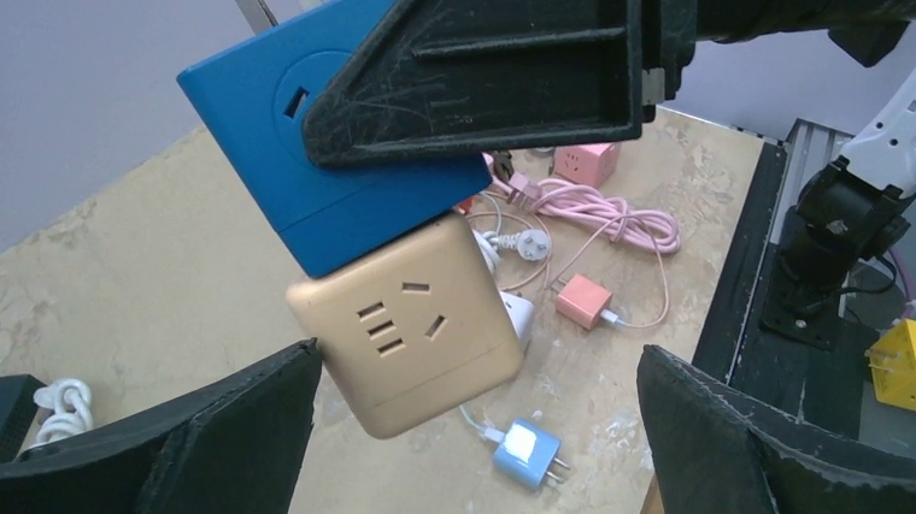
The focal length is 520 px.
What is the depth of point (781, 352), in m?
0.508
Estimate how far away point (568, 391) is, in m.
0.475
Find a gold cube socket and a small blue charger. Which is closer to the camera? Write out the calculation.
Gold cube socket: at (410, 328), depth ≈ 14.7 cm
Small blue charger: at (529, 452), depth ≈ 41.0 cm
Depths: 14.7 < 41.0
Answer: gold cube socket
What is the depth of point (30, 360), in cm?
47.7
